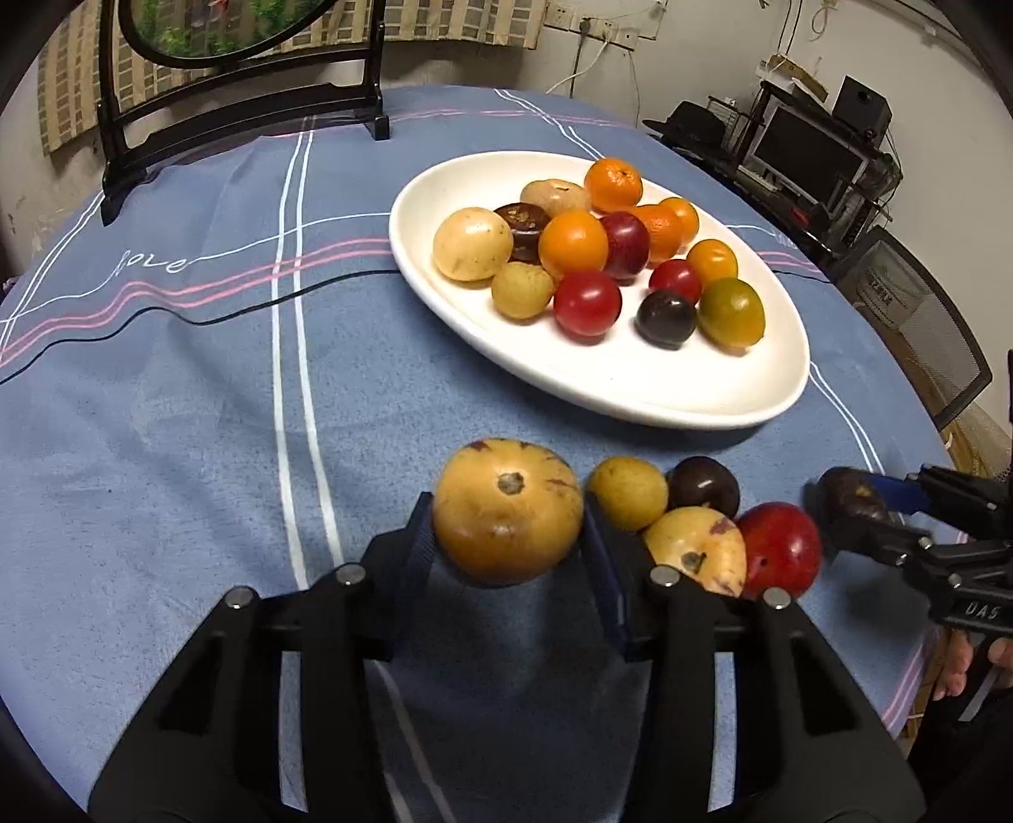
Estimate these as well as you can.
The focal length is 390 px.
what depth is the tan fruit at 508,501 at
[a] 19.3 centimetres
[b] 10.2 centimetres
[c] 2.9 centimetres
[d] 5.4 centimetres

b

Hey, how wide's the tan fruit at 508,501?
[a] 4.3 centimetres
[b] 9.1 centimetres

a

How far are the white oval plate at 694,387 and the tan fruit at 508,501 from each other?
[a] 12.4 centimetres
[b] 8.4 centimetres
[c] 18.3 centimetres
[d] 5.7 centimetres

a

